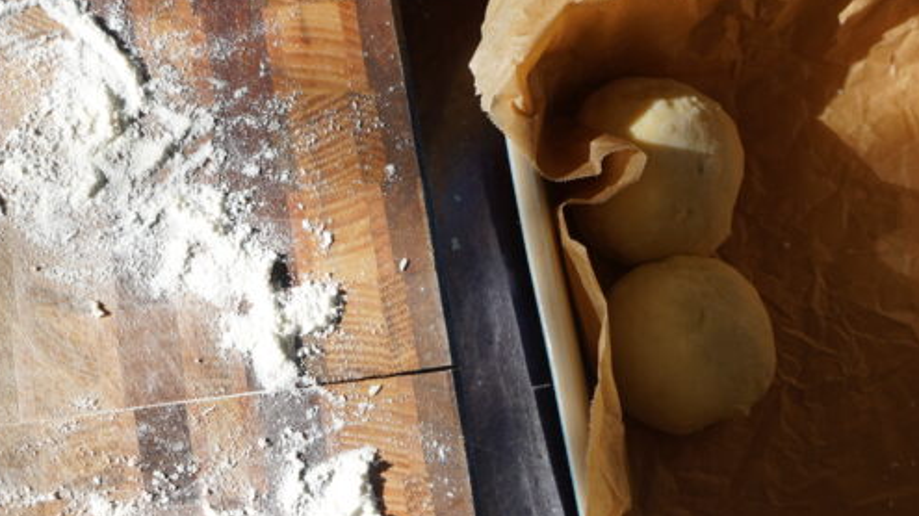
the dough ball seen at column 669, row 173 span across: 5.6 cm
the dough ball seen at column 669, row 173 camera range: 45.6 cm
